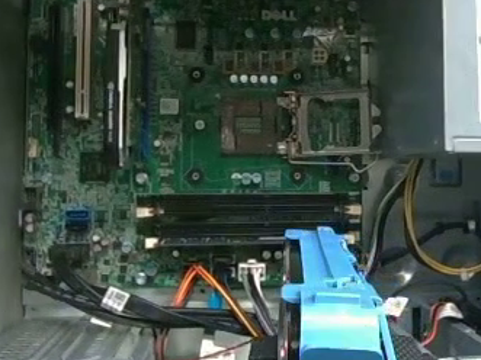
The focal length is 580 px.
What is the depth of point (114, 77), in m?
0.350
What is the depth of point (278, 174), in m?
0.428
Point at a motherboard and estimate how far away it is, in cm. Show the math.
Position in the image: (202, 113)
Endpoints: (26, 118), (374, 129)
Span in pixels = √((374 − 26)² + (129 − 118)²) = 348 px
Actual span ≈ 24.7 cm
Distance = focal length × actual span ÷ span in pixels = 580 × 24.7 ÷ 348 = 41.2 cm
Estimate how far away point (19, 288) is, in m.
0.401
